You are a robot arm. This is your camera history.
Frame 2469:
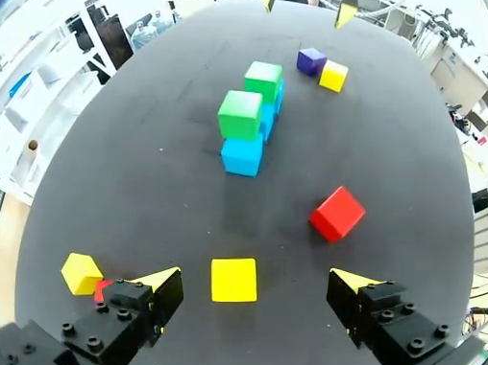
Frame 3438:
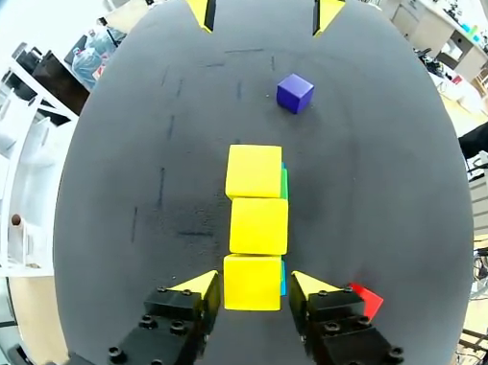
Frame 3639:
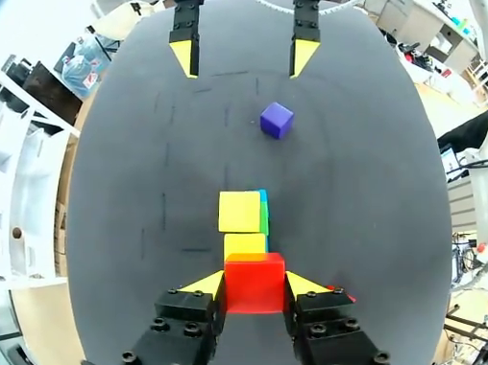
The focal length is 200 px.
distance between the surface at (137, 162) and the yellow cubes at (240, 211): 20.1 centimeters.
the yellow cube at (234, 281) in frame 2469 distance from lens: 12.4 centimeters.
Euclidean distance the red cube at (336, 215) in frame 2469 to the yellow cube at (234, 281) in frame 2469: 8.9 centimeters.
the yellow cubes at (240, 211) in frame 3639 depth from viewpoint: 14.9 centimeters.
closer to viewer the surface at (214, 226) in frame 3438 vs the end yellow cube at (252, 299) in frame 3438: The end yellow cube at (252, 299) in frame 3438.
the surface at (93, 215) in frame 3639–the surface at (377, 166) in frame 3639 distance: 43.2 centimeters.
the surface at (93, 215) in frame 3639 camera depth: 25.2 centimeters.
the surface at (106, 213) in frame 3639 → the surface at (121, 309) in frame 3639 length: 14.7 centimeters.
